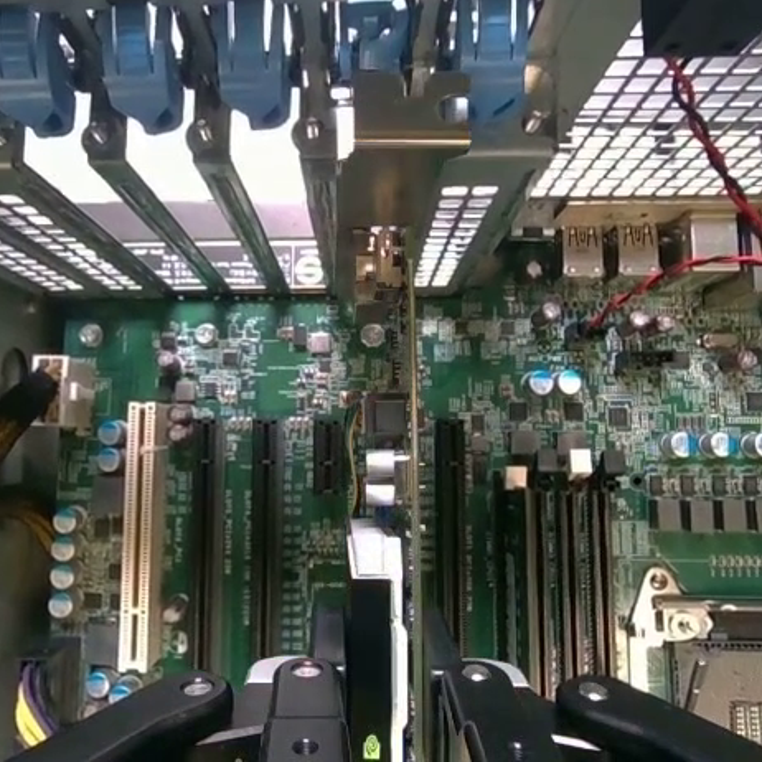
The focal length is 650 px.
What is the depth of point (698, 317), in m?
0.222
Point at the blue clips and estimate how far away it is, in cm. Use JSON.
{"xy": [261, 53], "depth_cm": 10.6}
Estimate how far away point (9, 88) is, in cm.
11.2
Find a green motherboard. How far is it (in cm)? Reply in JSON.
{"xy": [723, 398], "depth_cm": 21.9}
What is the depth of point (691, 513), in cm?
20.9
